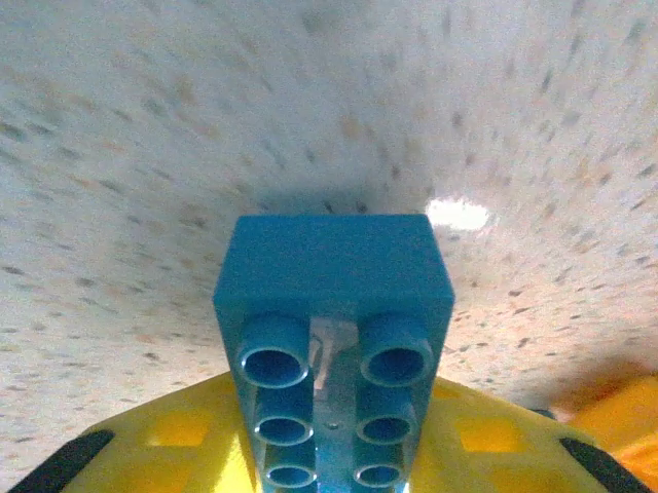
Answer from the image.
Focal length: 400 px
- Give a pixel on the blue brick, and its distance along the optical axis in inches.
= (334, 267), 2.2 inches
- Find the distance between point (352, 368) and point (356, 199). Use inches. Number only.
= 1.3
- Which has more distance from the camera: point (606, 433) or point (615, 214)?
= point (606, 433)
